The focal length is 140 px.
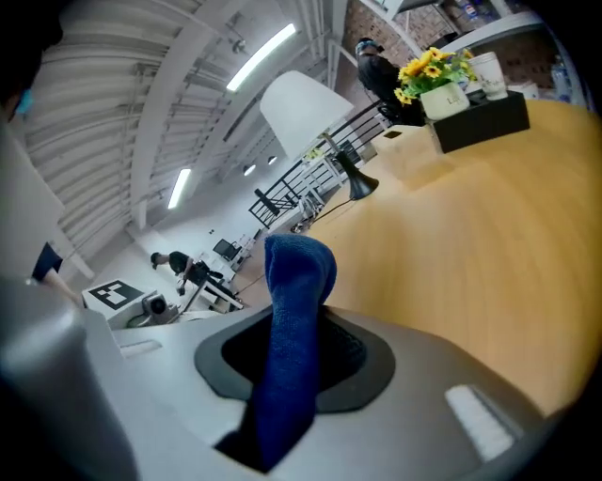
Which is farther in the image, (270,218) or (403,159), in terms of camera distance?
(270,218)

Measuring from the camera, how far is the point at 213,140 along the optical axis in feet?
8.964

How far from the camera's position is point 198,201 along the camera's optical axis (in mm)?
3798

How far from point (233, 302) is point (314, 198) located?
7.689ft

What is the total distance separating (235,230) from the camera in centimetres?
424.2

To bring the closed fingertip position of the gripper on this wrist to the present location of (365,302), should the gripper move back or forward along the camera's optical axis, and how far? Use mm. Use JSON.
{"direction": "forward", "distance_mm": 64}

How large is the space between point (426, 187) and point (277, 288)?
320mm

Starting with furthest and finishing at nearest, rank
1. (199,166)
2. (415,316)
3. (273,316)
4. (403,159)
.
(199,166), (403,159), (415,316), (273,316)

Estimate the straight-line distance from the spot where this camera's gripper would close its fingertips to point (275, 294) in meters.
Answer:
0.024

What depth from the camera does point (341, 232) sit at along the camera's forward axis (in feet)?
1.080

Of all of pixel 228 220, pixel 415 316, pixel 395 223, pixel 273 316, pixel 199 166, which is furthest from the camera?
pixel 228 220

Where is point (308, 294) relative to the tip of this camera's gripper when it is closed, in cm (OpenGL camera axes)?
(1.3, 1.7, 2.4)

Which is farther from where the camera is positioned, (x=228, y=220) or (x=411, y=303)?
(x=228, y=220)

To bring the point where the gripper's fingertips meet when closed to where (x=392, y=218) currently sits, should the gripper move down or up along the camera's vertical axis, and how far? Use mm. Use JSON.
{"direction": "up", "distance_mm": 86}

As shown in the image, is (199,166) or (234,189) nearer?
(199,166)

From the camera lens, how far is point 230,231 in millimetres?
4149

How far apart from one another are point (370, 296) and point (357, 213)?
21.9cm

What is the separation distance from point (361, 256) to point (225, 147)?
451.2cm

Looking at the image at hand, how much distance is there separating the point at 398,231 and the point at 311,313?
21.3 centimetres

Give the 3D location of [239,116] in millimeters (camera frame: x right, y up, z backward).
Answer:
(-1346, 2714, -2544)

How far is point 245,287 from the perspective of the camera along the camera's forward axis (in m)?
2.589

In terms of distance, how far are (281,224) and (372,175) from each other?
10.217 ft

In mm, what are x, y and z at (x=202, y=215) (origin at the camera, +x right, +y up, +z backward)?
(-2861, 607, -3769)

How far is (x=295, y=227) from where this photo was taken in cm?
274.7

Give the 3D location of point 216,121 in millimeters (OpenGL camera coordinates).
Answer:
(-1832, 2568, -2419)

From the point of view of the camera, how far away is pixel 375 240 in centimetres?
23.6

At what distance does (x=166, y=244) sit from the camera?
286.5 cm
